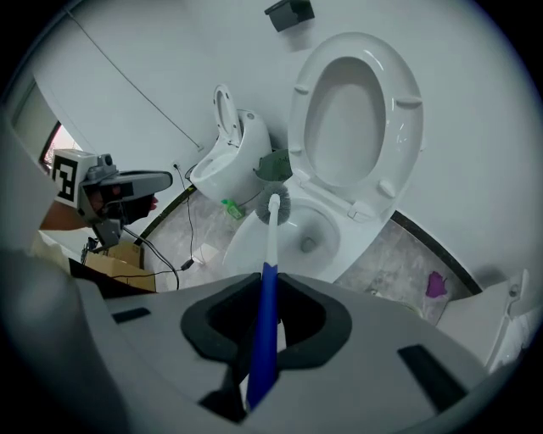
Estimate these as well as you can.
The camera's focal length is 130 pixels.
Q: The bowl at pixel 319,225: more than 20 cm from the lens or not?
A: Yes
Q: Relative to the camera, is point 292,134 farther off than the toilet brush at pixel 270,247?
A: Yes
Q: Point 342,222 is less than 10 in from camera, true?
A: No
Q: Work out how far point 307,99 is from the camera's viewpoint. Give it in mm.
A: Depth: 263 mm.
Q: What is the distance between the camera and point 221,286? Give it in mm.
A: Looks like 77 mm.
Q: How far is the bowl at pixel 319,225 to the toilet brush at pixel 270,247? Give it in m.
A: About 0.450 m, straight-line.
